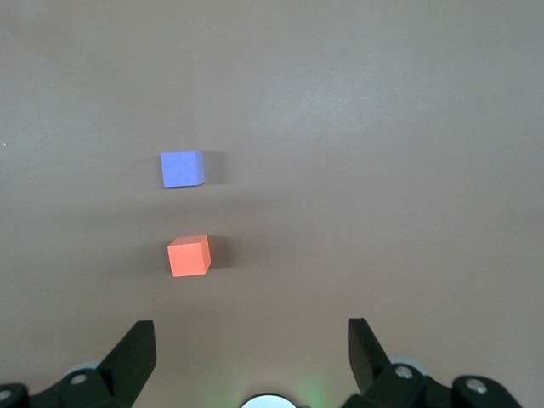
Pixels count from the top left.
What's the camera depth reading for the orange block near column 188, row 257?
Close to 602 millimeters.
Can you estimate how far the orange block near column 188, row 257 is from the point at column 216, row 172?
Straight line: 167 millimeters.
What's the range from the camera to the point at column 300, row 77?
It's 604 millimeters away.
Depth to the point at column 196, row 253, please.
I'd estimate 601 millimeters.
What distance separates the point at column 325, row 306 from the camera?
685 millimeters, roughly.
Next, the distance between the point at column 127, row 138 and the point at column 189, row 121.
126 millimeters or so.
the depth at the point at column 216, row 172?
The point at column 216, row 172 sits about 636 millimeters away.
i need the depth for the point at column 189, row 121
It's 618 millimeters away.
